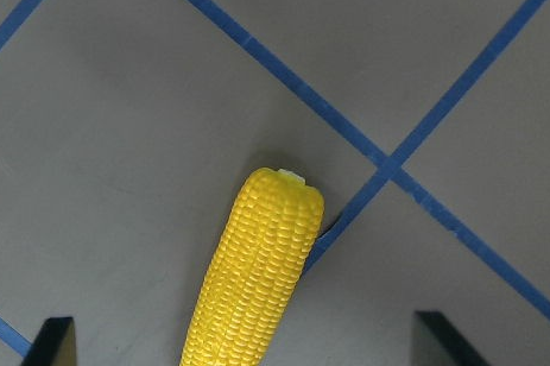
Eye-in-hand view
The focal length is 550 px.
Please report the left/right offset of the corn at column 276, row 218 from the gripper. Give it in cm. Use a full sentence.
The lateral shift required before the jaws line up with the corn at column 276, row 218 is 3.2 cm right.

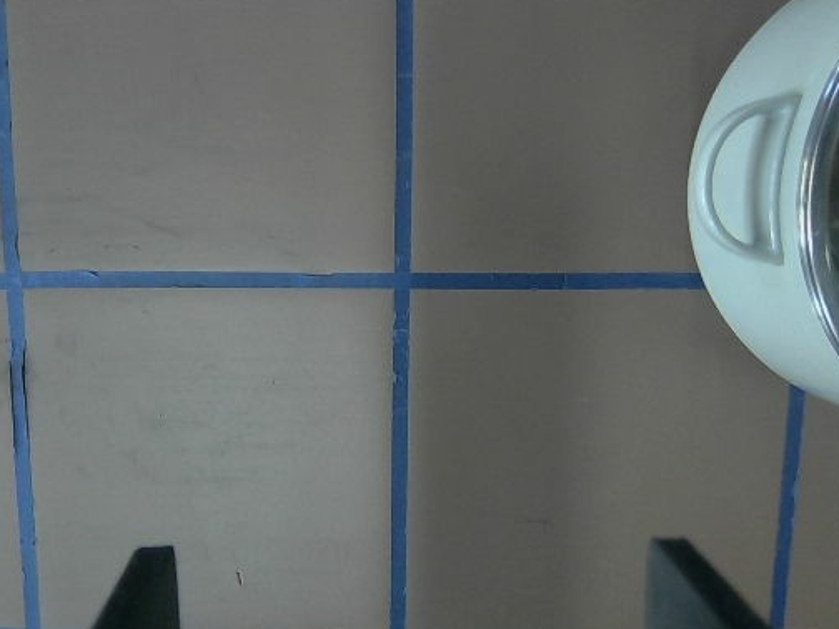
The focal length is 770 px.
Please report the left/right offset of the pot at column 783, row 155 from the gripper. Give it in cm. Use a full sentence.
The lateral shift required before the jaws line up with the pot at column 783, row 155 is 17.4 cm right.

